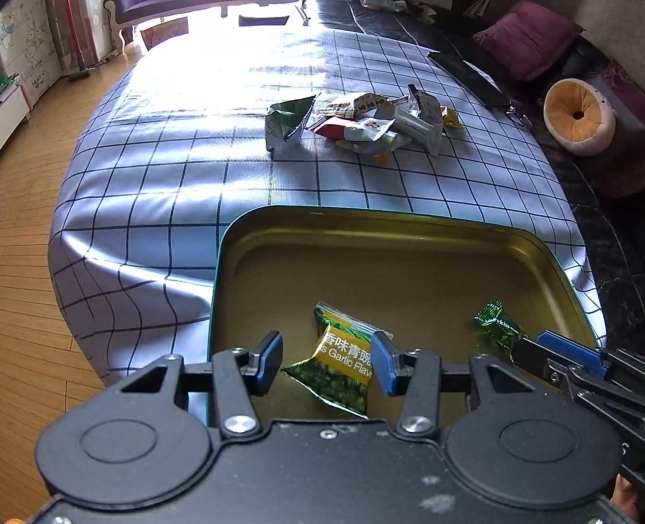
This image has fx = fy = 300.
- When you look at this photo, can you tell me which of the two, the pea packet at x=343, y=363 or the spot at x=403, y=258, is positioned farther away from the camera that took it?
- The spot at x=403, y=258.
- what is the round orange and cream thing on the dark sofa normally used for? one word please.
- cushioning
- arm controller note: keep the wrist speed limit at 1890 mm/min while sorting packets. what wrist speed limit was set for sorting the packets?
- 1890 mm/min
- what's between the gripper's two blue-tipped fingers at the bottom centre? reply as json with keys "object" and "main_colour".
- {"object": "snack packet", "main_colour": "green"}
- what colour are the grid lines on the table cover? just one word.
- black
